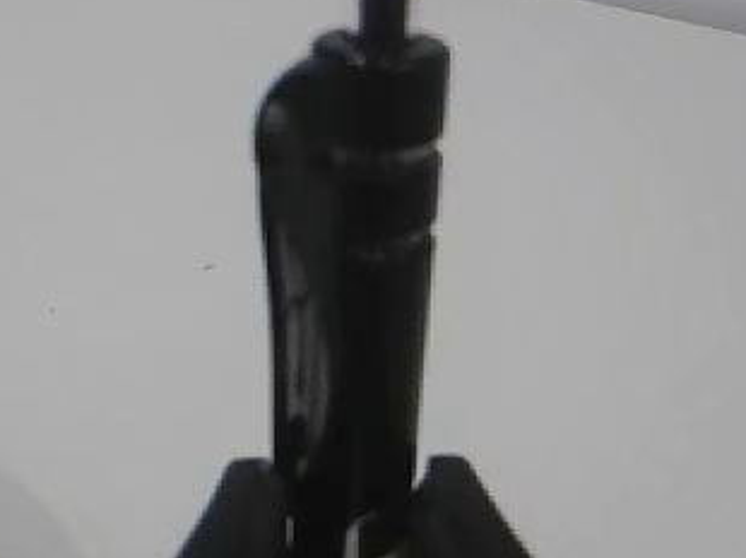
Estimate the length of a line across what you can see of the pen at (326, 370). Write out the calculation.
True span ≈ 1.3 cm
Edges: (273, 366), (419, 378)
Span in the image = √((419 - 273)² + (378 - 366)²) = 146 px
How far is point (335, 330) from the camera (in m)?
0.099
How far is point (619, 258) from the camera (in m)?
0.505
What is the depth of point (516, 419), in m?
0.410
